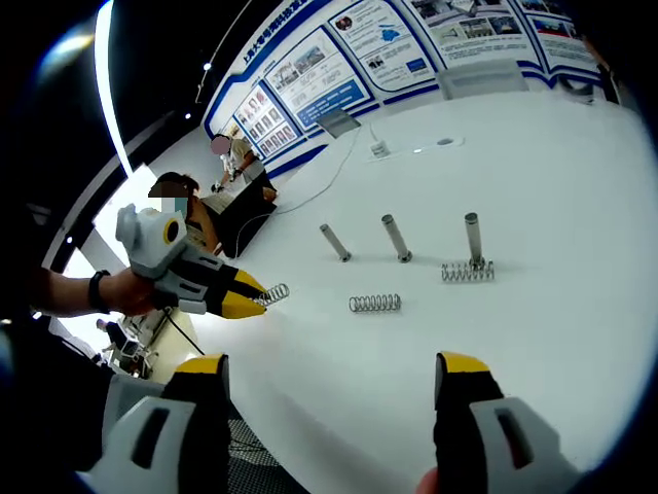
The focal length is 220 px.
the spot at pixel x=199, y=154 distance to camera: 3.66 m
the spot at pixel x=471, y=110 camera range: 0.46 m
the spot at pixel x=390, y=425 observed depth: 0.12 m
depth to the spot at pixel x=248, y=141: 3.31 m
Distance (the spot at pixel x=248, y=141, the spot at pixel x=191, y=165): 1.48 m
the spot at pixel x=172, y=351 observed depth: 2.16 m
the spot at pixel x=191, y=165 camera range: 3.57 m
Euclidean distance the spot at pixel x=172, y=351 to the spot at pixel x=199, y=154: 3.86 m
